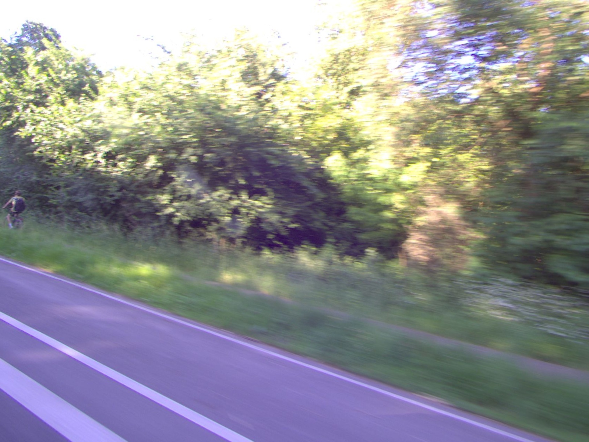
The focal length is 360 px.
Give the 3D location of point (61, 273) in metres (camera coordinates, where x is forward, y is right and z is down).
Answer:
(7.84, -5.20, 1.13)

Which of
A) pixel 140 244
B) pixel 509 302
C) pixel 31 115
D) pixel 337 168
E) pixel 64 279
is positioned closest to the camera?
pixel 64 279

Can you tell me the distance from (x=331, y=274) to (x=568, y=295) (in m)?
6.18

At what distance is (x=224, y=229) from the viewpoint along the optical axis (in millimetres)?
13109

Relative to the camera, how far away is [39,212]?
18595 millimetres

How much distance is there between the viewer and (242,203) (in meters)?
13.0

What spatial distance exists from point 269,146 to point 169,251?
479cm

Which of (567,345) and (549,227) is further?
(549,227)

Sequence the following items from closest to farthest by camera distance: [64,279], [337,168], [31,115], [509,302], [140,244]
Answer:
1. [64,279]
2. [509,302]
3. [337,168]
4. [140,244]
5. [31,115]

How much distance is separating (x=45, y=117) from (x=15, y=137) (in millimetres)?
4298

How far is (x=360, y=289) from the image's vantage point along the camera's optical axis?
9568mm

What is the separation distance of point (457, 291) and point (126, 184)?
1216 centimetres

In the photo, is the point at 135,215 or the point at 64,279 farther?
the point at 135,215

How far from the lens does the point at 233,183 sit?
12274 mm

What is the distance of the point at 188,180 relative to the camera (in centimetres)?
1261

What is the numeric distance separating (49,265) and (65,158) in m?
11.0

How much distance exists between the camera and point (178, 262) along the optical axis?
37.7 feet

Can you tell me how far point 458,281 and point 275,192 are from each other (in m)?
6.35

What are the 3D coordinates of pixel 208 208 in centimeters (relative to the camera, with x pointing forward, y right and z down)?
(1276, -305, -44)

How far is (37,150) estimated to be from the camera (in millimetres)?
15203

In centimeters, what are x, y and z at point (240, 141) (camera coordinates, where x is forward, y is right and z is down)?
(1073, -160, -226)

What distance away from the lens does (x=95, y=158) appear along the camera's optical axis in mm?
15355
